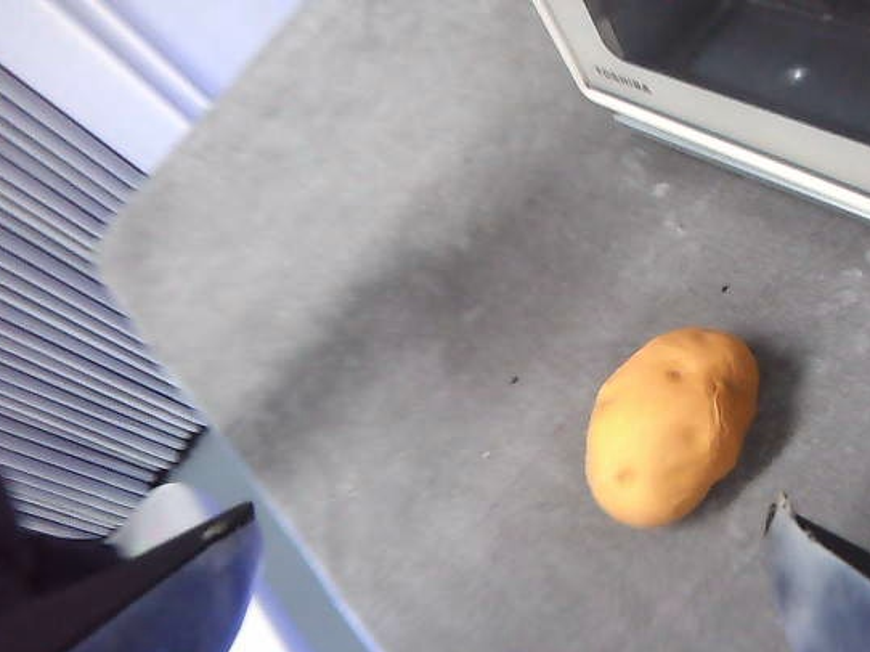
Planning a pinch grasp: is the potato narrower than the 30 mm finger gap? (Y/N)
N
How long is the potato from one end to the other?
roughly 90 mm
